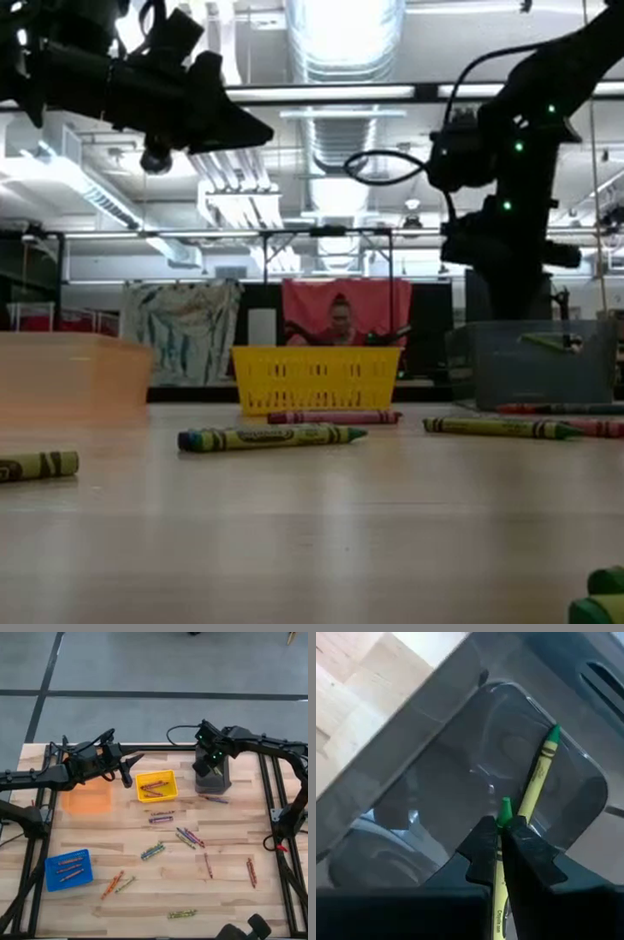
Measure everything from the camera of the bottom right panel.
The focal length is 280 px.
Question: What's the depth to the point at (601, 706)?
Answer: Its depth is about 0.18 m.

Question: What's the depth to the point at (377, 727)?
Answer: Its depth is about 0.18 m.

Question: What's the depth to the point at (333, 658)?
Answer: Its depth is about 0.17 m.

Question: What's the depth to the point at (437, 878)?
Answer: Its depth is about 0.06 m.

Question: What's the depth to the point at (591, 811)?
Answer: Its depth is about 0.20 m.

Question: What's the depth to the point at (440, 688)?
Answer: Its depth is about 0.18 m.

